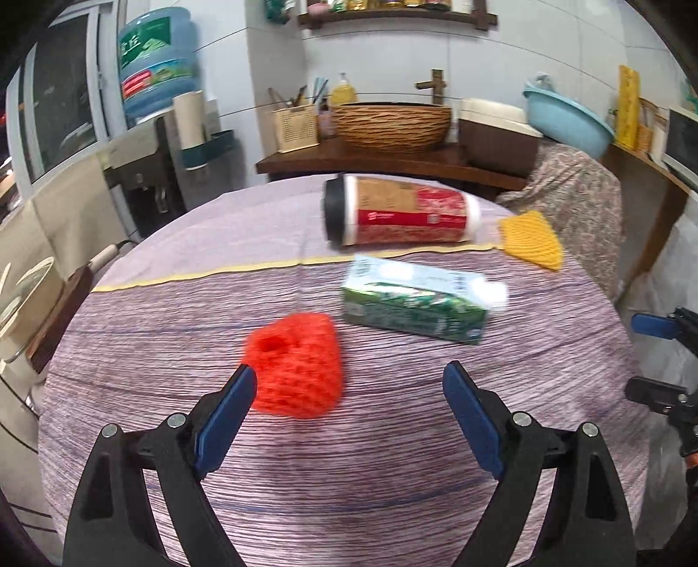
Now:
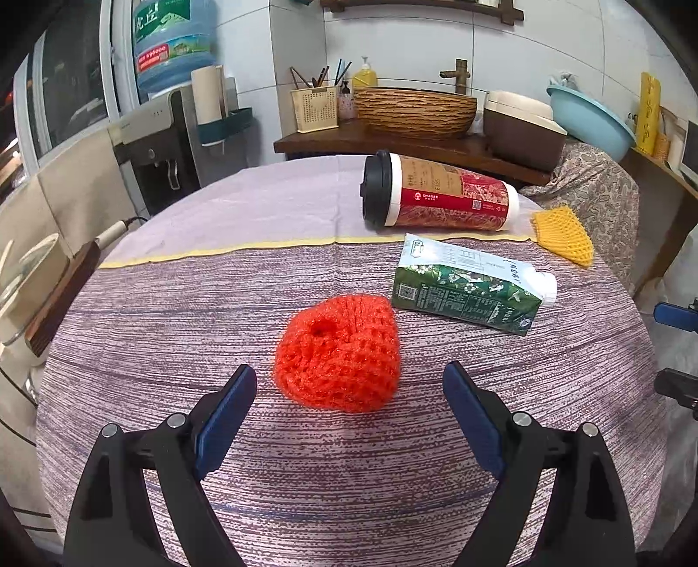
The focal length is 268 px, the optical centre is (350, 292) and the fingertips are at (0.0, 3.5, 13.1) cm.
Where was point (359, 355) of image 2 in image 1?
[300, 368]
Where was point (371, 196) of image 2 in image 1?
[331, 218]
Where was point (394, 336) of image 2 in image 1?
[333, 350]
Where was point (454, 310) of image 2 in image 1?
[400, 324]
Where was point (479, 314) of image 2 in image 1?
[426, 326]
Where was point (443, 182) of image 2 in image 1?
[397, 200]
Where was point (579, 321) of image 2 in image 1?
[543, 326]
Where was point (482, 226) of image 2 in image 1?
[442, 239]
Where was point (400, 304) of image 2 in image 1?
[352, 320]
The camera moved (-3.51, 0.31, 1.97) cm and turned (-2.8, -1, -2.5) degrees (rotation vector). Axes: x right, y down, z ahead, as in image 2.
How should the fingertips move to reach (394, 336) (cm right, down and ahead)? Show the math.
Same point in image 1: (333, 350)
Lens distortion: small
With the camera's turn undone = (333, 350) rotated by (2.8, 1, 2.5) degrees = (336, 336)
Disparity in x = 336 − 394 = -58 px
Pixels from centre = 336 − 350 = -14 px
Depth = (focal length × move right − pixels from centre × move ahead) / disparity = (268 × (-3.51) − (-14) × 1.97) / (-58) = (-940.68 − (-27.58)) / (-58) = -913.1 / (-58) = 15.7 cm
Right of the camera = (x − centre x) × depth / focal length = (394 − 350) × 15.7 / 268 = 2.6 cm
Down from the camera = (y − centre y) × depth / focal length = (336 − 292) × 15.7 / 268 = 2.6 cm
From the fingertips = (right, down, depth) − fingertips = (2.6, 2.6, 15.7) − (0.0, 3.5, 13.1) = (2.6, -0.9, 2.6) cm
Would closing now pinch that exact spot? no
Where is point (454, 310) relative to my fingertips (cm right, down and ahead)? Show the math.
Same point in image 1: (400, 324)
Lens distortion: too large to triangulate
Depth by eye ≈ 19.1 cm
Right of the camera ≈ 7.8 cm
Down from the camera ≈ 1.4 cm
From the fingertips = (right, down, depth) − fingertips = (7.8, 1.4, 19.1) − (0.0, 3.5, 13.1) = (7.8, -2.1, 6.0) cm
Would closing now pinch that exact spot? no
